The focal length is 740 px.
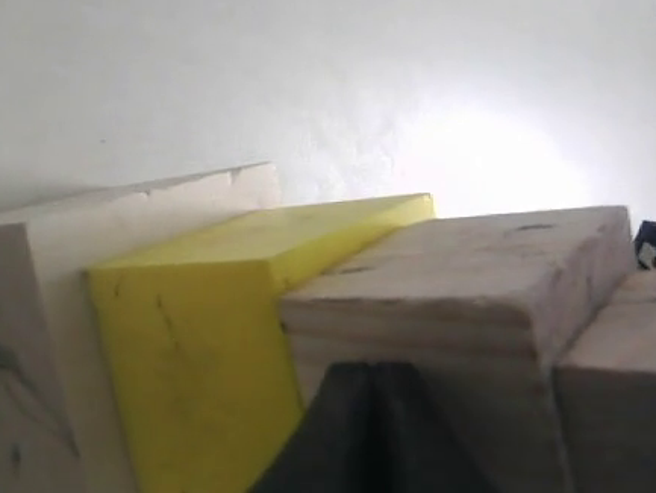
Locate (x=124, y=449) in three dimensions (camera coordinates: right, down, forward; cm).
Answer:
(-4.7, 4.7, 18.0)

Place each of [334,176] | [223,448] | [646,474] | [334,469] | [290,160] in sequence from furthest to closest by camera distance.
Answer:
[334,176] > [290,160] > [223,448] > [646,474] > [334,469]

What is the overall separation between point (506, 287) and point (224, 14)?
244 mm

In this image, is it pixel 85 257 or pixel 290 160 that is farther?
pixel 290 160

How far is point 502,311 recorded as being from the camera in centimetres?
11.0

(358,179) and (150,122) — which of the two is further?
(358,179)

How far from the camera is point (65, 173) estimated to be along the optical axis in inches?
10.28

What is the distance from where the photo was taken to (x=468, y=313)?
114mm

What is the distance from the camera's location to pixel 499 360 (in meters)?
0.113

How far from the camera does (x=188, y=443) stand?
0.541 feet

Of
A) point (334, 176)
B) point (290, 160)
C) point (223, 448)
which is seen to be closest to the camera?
point (223, 448)

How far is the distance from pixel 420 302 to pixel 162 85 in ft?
0.673

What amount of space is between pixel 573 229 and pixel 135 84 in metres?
0.199

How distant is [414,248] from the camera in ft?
0.484

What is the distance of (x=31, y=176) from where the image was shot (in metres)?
0.252

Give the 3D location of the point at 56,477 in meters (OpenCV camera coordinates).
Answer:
(-0.063, 0.053, 0.181)

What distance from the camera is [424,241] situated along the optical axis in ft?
0.490

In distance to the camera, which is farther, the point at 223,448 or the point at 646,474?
the point at 223,448

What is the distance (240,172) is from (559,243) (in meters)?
0.106

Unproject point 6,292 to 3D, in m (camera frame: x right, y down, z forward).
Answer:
(-0.073, 0.010, 0.176)

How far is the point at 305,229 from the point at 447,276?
4.5cm

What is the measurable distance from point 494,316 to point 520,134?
0.453 m

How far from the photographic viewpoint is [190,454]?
0.165 m
